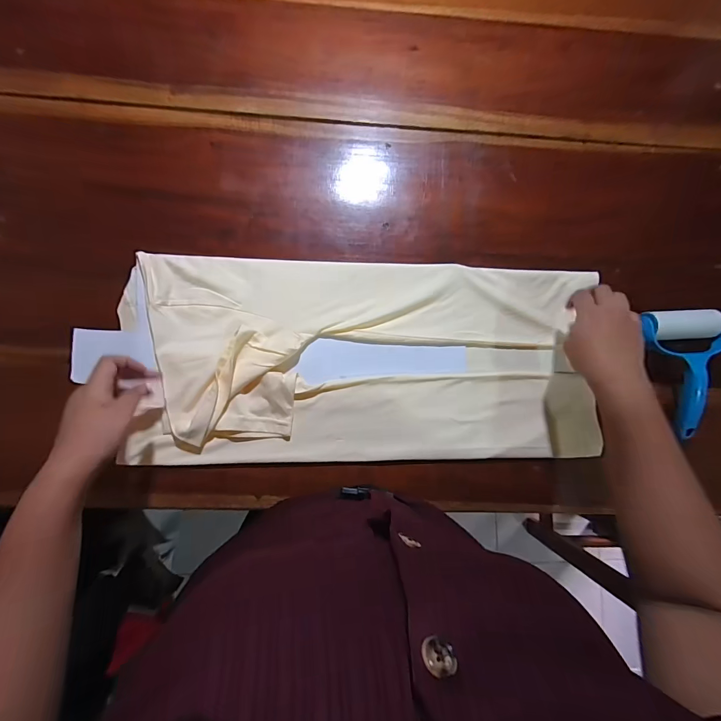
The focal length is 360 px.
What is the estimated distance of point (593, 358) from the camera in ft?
1.34

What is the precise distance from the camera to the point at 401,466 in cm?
51.8

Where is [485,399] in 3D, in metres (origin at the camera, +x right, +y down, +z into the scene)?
(0.183, 0.057, 0.519)

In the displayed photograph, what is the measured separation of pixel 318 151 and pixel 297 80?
11.2cm

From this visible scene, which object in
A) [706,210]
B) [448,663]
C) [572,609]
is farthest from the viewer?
[706,210]

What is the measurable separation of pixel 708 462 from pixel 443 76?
74.3cm

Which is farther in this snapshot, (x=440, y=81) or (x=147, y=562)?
(x=147, y=562)

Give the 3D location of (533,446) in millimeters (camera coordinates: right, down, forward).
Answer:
(251, 125, 515)

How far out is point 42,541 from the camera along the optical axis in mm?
295

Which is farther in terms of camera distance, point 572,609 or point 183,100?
point 183,100

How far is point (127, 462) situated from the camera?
474 mm

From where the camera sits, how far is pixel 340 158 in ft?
1.77

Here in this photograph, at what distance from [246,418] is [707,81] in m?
0.90

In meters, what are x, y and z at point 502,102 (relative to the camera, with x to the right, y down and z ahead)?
(0.228, -0.415, 0.571)

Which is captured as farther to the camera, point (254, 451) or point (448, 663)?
point (254, 451)

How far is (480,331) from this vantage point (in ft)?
1.75

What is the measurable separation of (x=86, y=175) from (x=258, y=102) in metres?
0.28

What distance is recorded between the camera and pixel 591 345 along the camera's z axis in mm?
415

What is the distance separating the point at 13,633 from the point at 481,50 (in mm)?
889

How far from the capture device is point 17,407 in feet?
1.57

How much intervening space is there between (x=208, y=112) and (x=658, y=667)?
81.6 centimetres

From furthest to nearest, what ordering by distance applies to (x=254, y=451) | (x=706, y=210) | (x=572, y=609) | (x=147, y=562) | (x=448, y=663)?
(x=147, y=562), (x=706, y=210), (x=254, y=451), (x=572, y=609), (x=448, y=663)

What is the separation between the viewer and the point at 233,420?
19.12 inches
